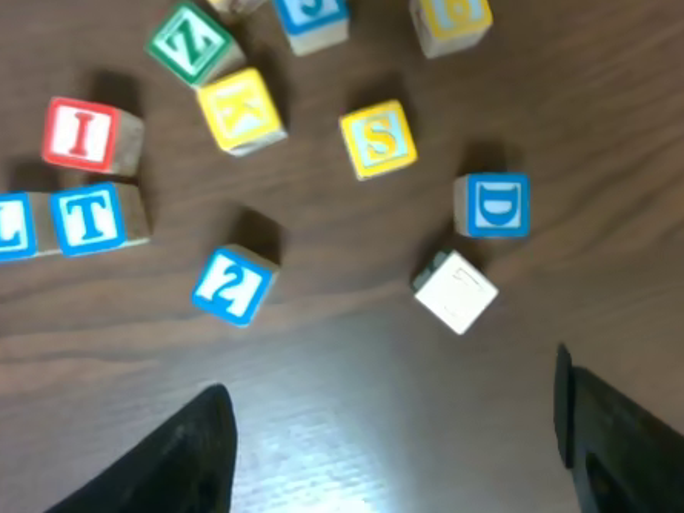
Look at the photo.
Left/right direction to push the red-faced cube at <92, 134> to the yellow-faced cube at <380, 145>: right.
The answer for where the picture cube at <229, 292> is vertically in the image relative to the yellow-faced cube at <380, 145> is down.
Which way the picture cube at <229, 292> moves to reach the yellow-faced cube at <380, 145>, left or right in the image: right.
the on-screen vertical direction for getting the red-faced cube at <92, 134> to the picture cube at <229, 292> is down
